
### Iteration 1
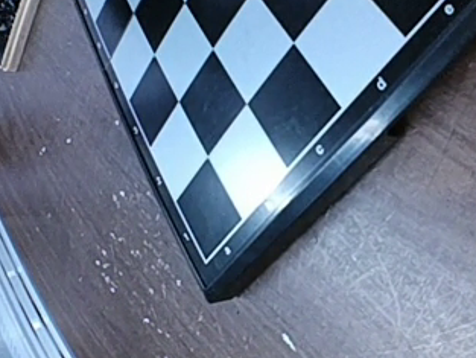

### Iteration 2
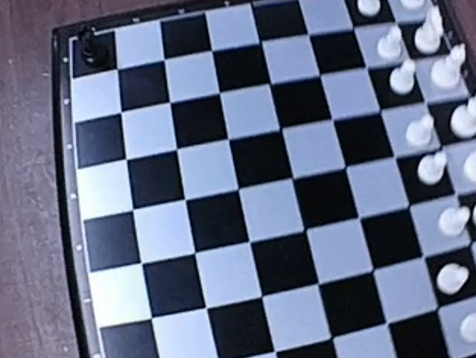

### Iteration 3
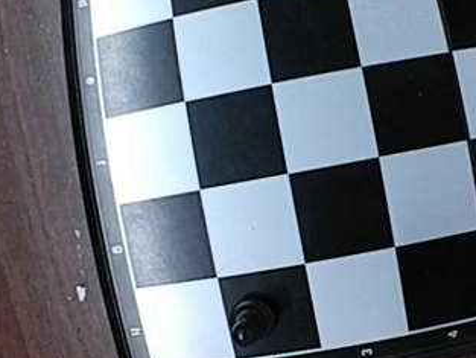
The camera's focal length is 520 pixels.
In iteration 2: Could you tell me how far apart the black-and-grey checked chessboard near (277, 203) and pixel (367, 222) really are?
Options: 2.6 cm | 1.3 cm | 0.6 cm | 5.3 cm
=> 5.3 cm
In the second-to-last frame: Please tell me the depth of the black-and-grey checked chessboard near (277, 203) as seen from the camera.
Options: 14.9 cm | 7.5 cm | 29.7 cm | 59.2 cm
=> 29.7 cm
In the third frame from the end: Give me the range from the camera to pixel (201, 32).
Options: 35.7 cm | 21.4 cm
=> 21.4 cm
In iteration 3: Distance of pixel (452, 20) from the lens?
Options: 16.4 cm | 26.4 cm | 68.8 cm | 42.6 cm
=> 16.4 cm
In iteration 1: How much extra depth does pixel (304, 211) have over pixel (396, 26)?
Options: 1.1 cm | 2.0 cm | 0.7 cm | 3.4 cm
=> 3.4 cm
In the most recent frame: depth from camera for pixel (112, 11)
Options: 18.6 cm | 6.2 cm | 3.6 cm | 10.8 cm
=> 18.6 cm
